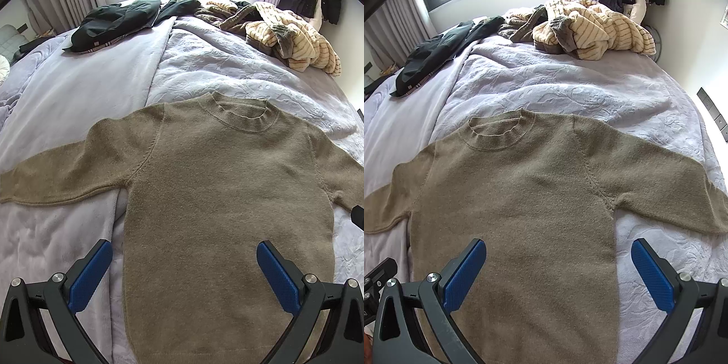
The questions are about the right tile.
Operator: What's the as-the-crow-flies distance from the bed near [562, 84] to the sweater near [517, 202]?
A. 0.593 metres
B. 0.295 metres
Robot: B
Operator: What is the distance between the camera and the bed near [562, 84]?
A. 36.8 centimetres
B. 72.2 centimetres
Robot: A
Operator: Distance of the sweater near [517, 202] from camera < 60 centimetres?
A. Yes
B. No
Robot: A
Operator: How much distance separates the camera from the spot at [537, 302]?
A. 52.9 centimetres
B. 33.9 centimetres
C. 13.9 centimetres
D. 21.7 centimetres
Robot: D
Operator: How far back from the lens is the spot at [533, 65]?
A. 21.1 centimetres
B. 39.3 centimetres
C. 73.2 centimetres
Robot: B
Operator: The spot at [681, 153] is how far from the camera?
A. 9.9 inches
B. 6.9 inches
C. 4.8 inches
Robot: A
